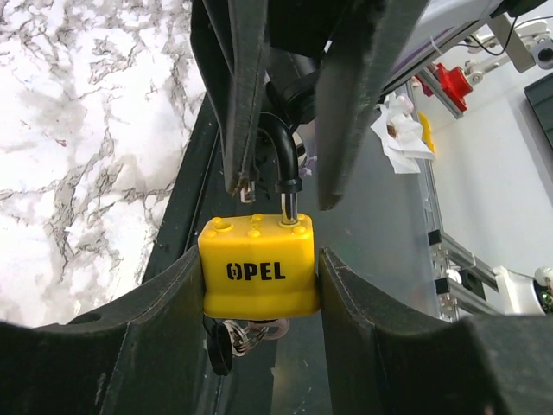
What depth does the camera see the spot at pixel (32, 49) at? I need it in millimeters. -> The spot at pixel (32, 49) sits about 318 millimetres away.
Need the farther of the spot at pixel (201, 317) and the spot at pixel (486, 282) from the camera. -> The spot at pixel (486, 282) is the more distant one.
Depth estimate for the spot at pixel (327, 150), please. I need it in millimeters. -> Approximately 128 millimetres.
